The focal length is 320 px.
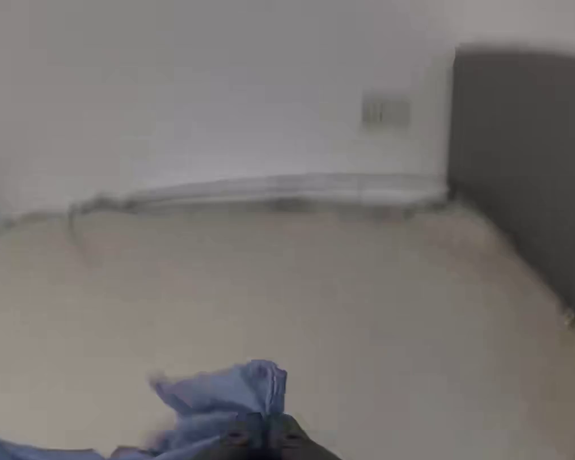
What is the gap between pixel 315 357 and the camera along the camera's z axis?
0.470m

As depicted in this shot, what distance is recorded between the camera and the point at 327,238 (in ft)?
2.696

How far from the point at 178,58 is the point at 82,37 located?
16.19 inches

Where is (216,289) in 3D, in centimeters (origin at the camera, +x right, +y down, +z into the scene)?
(-14.7, 12.1, 64.8)

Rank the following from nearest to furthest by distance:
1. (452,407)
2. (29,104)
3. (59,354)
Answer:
(452,407)
(59,354)
(29,104)

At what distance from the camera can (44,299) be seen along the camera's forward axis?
0.635 meters

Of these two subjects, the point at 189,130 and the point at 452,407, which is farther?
the point at 189,130

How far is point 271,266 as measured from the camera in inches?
28.29

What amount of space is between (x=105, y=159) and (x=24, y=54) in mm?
624

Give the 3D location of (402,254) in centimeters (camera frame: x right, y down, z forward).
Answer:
(27.5, 5.2, 73.9)

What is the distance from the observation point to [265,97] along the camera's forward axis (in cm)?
106.7

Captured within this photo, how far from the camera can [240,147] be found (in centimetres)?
114.3

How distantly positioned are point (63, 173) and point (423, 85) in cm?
145.0

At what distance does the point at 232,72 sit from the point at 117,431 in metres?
1.065

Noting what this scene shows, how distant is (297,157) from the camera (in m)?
1.160

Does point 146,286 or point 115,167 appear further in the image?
point 115,167

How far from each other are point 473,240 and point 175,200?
3.313 feet

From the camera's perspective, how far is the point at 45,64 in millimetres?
953

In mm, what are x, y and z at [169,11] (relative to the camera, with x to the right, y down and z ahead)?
(-379, -772, 917)

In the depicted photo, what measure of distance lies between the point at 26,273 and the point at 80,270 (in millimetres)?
230

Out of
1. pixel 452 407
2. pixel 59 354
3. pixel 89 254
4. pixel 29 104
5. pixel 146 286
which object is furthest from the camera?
pixel 29 104

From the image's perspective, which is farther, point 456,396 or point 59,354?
point 59,354

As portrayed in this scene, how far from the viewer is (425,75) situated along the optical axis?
1.011 metres
